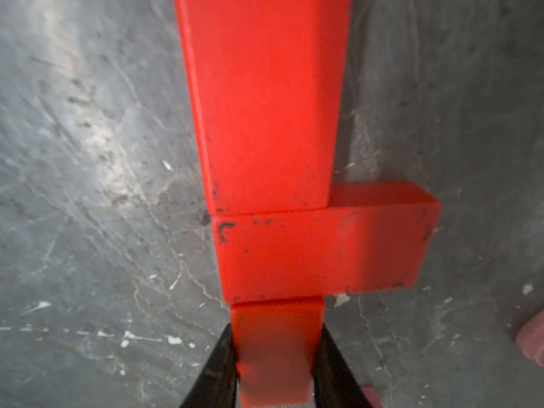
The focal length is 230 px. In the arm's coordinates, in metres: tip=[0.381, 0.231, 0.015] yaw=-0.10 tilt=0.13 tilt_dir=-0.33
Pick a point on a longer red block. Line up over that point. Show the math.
Longer red block: at (352, 247)
Going straight down, the gripper lands at: (279, 334)
Error right in the image ≈ 0.019 m
Error up in the image ≈ 0.048 m
Image right, in the arm's axes = (cos(yaw), sin(yaw)) = (cos(-0.10), sin(-0.10)) = (0.995, -0.100)
Image up, in the arm's axes = (-sin(yaw), cos(yaw)) = (0.100, 0.995)
Move = error right · image right + error up · image up = 0.019 · (0.995, -0.100) + 0.048 · (0.100, 0.995) = (0.024, 0.046) m
Goal = tip + move = (0.381, 0.231) + (0.024, 0.046) = (0.405, 0.277) m
Distance to move = √(0.024² + 0.046²) = 0.052 m
Lined up before the move (within 0.02 m)? 0.052 ≥ 0.02, so no
